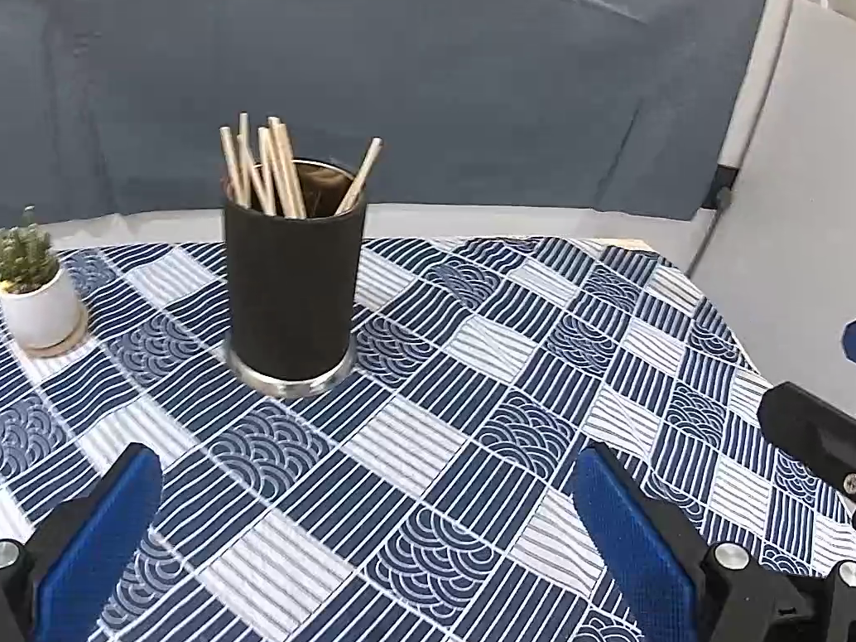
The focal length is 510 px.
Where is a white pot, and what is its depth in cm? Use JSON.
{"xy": [41, 316], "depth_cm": 38.6}
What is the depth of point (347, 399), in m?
0.426
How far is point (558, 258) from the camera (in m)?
0.628
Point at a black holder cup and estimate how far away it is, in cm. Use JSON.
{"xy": [290, 268], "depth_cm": 34.7}
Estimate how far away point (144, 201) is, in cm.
59.2
